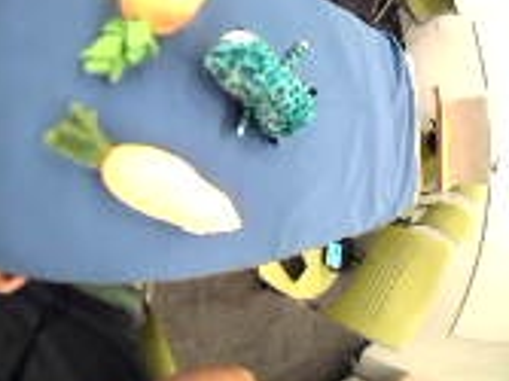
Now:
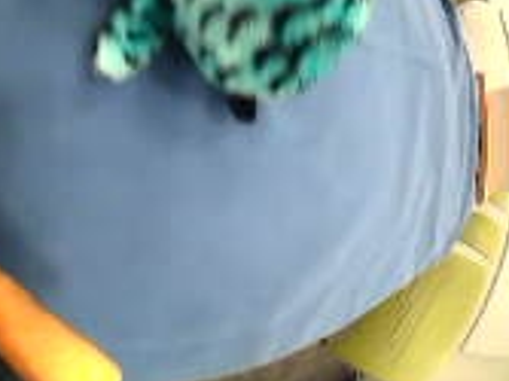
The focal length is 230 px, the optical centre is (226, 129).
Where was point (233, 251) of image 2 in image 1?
[269, 192]
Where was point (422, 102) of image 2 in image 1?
[359, 125]
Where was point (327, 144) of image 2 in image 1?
[302, 152]
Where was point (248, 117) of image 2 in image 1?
[275, 144]
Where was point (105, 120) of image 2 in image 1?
[231, 149]
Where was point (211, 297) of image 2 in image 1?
[262, 211]
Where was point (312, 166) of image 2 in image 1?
[296, 161]
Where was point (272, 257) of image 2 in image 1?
[282, 196]
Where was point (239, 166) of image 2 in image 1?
[270, 161]
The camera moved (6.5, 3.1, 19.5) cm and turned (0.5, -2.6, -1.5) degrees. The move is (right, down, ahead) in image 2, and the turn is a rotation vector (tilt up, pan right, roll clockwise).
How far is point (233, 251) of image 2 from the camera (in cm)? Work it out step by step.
In image 1: (269, 192)
Lens distortion: too large to triangulate
Depth ~ 10.3 cm
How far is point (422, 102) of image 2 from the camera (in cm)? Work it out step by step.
In image 1: (359, 125)
Lens distortion: too large to triangulate
Depth ~ 19.2 cm
